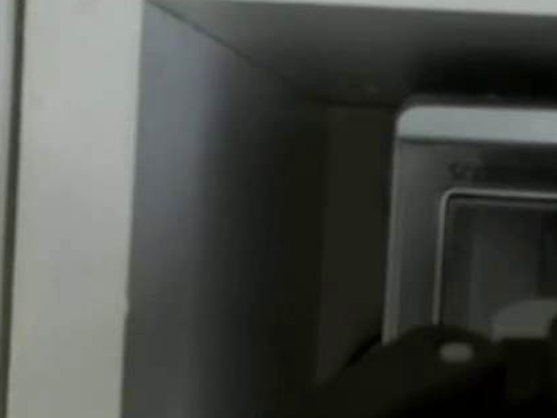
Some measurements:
sensor-to-spot at (172, 291) distance (cm): 19.8
the spot at (127, 358) distance from lens (cm): 17.2
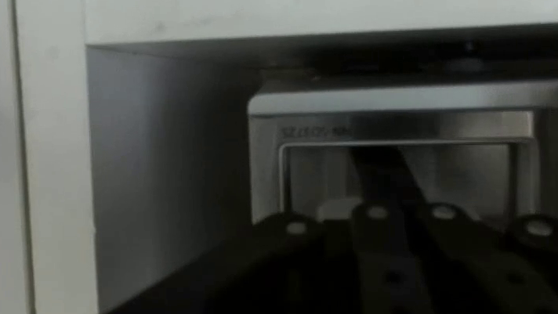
sensor-to-large silver button seen at (472, 176) distance (cm): 15.8
the white cabinet niche seen at (132, 164) distance from lens (cm): 18.9
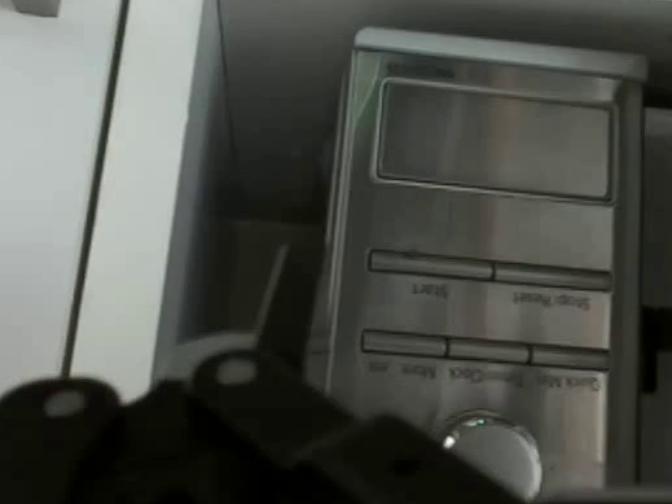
sensor-to-narrow silver button panel seen at (491, 229) distance (cm): 25.2
the spot at (306, 258) distance from lens (cm): 15.1
